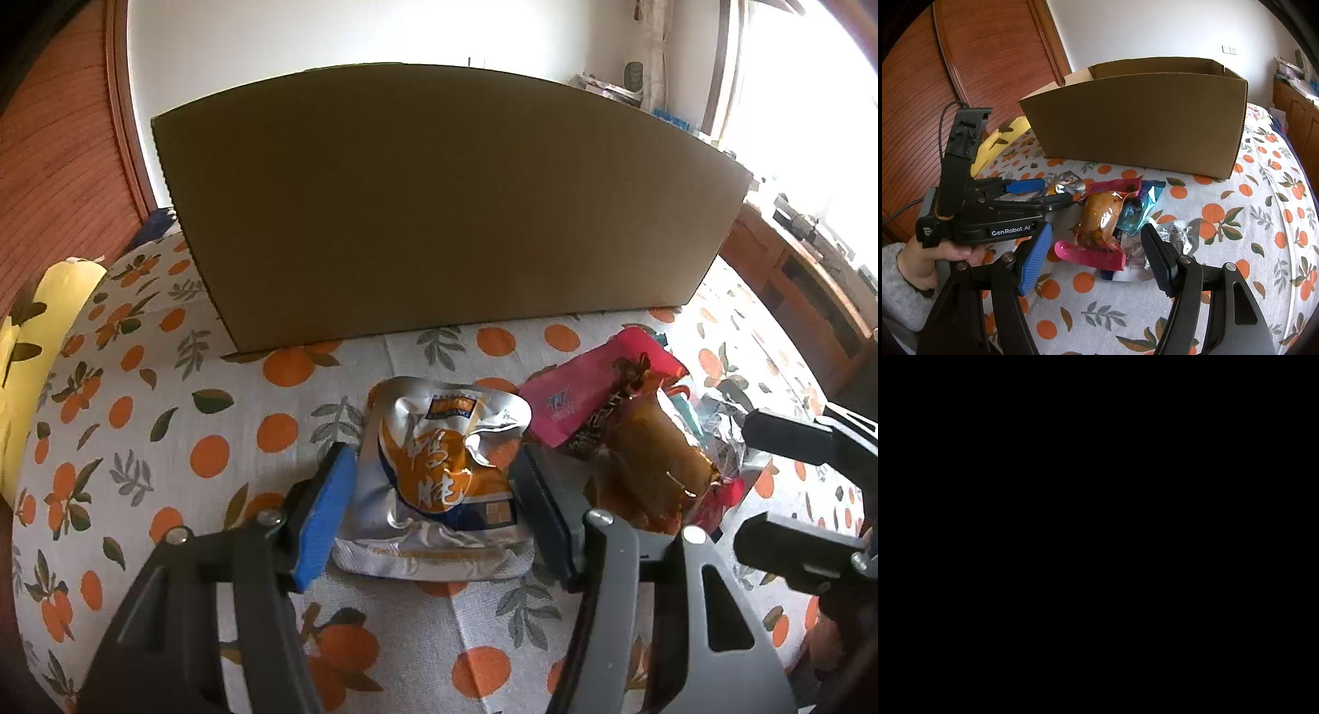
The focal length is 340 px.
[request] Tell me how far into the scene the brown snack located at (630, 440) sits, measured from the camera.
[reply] Roughly 10.6 cm
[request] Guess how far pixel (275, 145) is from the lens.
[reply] Roughly 8.0 cm
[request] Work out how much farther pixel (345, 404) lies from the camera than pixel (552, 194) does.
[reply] Roughly 2.4 cm
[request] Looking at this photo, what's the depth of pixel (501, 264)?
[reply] Roughly 14.2 cm
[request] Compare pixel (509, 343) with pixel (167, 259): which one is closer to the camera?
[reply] Pixel (509, 343)
